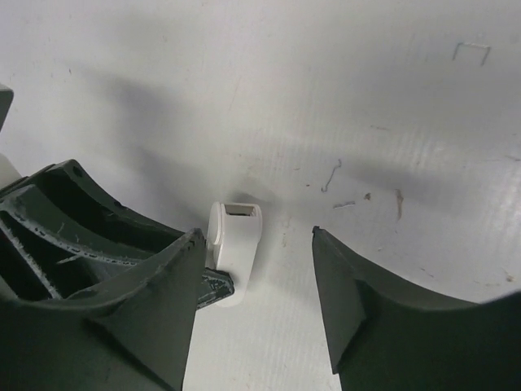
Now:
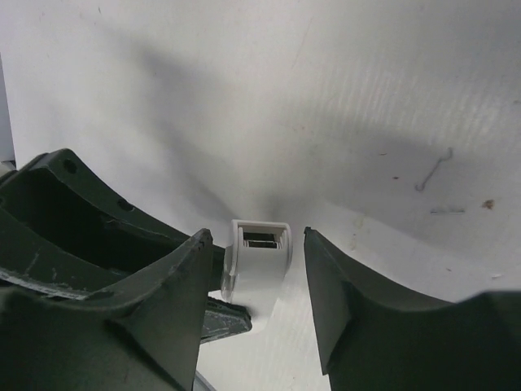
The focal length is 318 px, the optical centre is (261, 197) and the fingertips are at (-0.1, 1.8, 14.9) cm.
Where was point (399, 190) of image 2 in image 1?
[311, 194]
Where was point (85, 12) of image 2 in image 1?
[55, 73]
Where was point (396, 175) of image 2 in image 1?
[308, 183]
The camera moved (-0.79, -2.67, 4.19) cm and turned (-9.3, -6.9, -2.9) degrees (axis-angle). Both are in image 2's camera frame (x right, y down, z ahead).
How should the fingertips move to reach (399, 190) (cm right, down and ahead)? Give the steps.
Match in image 1: (311, 194)
Lens distortion: small
Without the rotation = (311, 194) rotated by (9.3, 6.9, 2.9) degrees = (354, 145)
Disparity in x = 354 − 399 = -45 px
Pixels from centre = 354 − 261 = 93 px
Depth = (focal length × move right − pixels from centre × move ahead) ÷ disparity = (318 × (-0.79) − 93 × 4.19) ÷ (-45) = (-251.22 − 389.67) ÷ (-45) = -640.89 ÷ (-45) = 14.2 cm
Right of the camera = (x − centre x) × depth ÷ focal length = (399 − 261) × 14.2 ÷ 318 = 6.2 cm
Down from the camera = (y − centre y) × depth ÷ focal length = (190 − 197) × 14.2 ÷ 318 = -0.3 cm
Offset = (right, down, depth) − fingertips = (6.2, -0.3, 14.2) − (-0.1, 1.8, 14.9) = (6.3, -2.1, -0.7) cm
Is that point where the fingertips would close? no
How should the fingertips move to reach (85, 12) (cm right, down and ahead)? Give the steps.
Match in image 1: (55, 73)
Lens distortion: small
Without the rotation = (55, 73) rotated by (9.3, 6.9, 2.9) degrees = (100, 10)
Disparity in x = 100 − 85 = 15 px
Pixels from centre = 100 − 261 = -161 px
Depth = (focal length × move right − pixels from centre × move ahead) ÷ disparity = (318 × (-0.79) − (-161) × 4.19) ÷ 15 = (-251.22 − (-674.59)) ÷ 15 = 423.37 ÷ 15 = 28.2 cm
Right of the camera ≈ -15.9 cm
Down from the camera ≈ -16.6 cm
Offset = (right, down, depth) − fingertips = (-15.9, -16.6, 28.2) − (-0.1, 1.8, 14.9) = (-15.8, -18.4, 13.3) cm
Is that point where the fingertips would close? no
